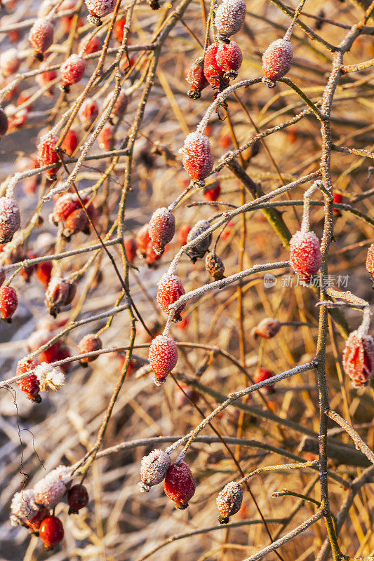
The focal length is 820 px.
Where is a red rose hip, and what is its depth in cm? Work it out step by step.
Pixel: (163, 357)
Endpoints: (161, 382), (164, 335)
Size in the image = sqrt((164 - 161)^2 + (382 - 335)^2) = 47 px
Physical size ≈ 1.9 cm
Distance = focal length * physical size / size in the image = 820 * 1.9 / 47 = 33.1 cm
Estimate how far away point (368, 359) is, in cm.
29.5
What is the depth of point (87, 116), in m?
0.47
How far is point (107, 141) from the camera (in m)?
0.48
